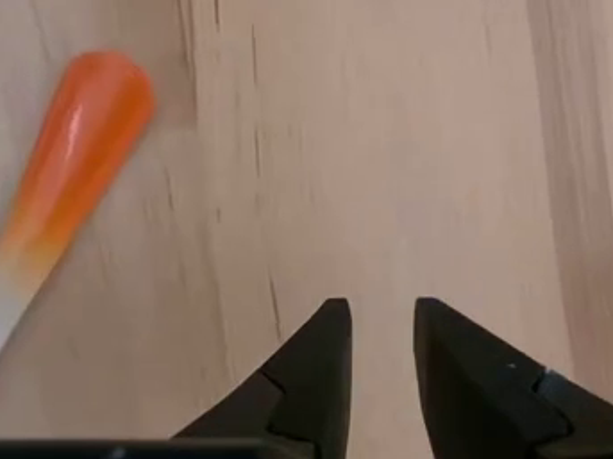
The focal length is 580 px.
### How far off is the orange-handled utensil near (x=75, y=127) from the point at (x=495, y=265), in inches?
About 4.8 inches

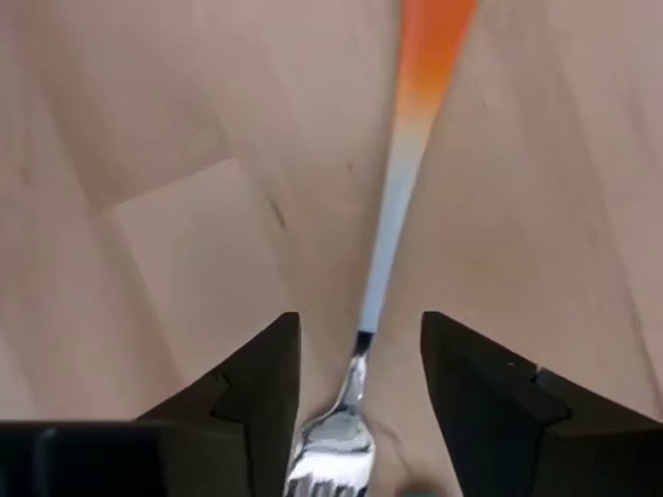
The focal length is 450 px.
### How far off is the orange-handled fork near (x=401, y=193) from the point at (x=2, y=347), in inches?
About 5.3 inches

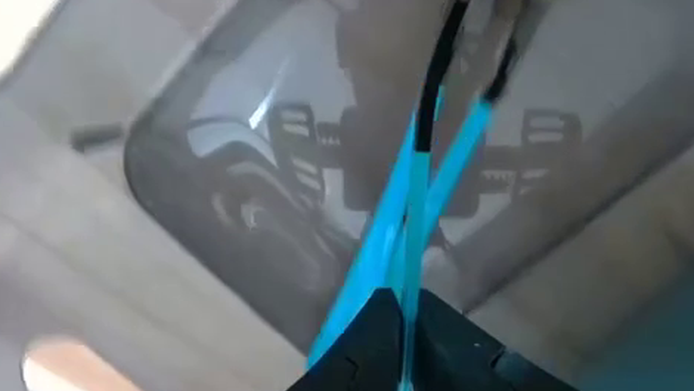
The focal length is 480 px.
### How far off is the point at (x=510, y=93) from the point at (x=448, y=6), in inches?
About 1.2 inches

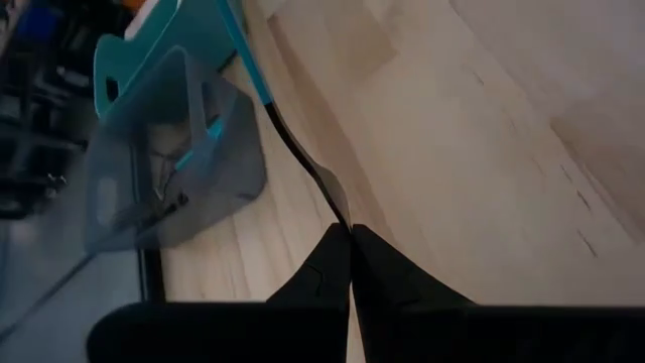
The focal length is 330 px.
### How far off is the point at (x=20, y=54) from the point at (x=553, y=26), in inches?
About 149.1 inches

